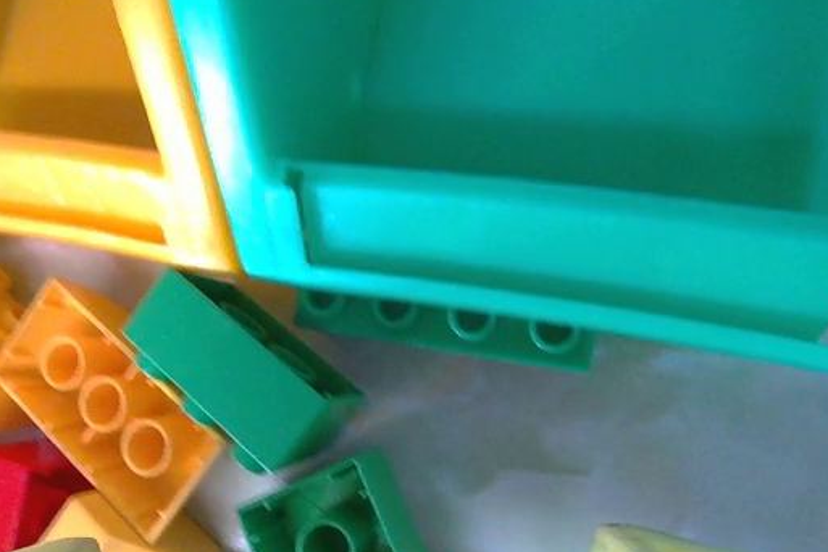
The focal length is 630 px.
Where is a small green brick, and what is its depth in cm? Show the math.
Pixel: (481, 334)
Edges: (298, 306), (593, 352)
Apparent size = √((593 - 298)² + (352 - 306)²) = 299 px
Physical size ≈ 6.2 cm
Depth = focal length × physical size / apparent size = 630 × 6.2 / 299 = 13.1 cm
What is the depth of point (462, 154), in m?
0.150
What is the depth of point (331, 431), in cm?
14.7
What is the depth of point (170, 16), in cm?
9.6
